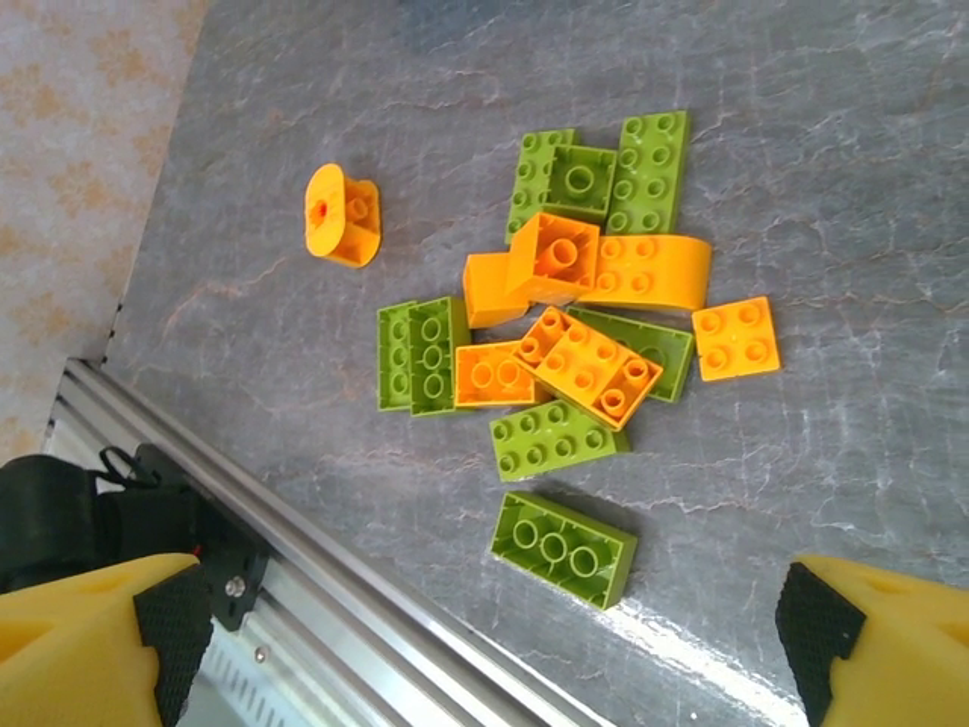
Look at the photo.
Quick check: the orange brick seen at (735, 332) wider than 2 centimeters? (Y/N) Y
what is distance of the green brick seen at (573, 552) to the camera around 26.8 centimeters
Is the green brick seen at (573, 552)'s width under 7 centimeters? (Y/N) Y
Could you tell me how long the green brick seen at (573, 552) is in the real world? around 6.6 centimeters
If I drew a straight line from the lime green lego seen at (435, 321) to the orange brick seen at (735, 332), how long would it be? around 16.0 centimeters
